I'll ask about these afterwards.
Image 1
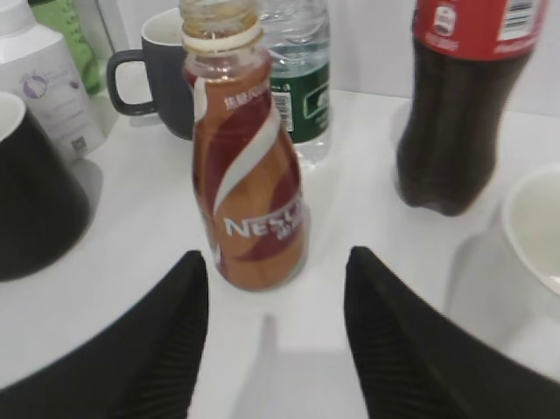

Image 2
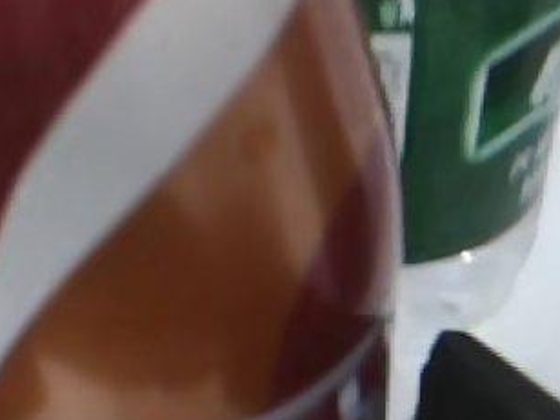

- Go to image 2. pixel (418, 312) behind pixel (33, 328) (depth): 9.4 centimetres
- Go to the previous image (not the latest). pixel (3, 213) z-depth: 24.5 centimetres
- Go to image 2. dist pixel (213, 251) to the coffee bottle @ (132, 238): 0.7 centimetres
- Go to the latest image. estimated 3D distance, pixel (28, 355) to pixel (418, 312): 10.5 centimetres
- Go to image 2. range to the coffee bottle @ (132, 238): 7.2 centimetres
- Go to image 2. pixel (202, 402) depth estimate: 8.0 centimetres
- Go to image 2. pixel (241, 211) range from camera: 7.4 centimetres
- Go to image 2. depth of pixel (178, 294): 7.5 centimetres
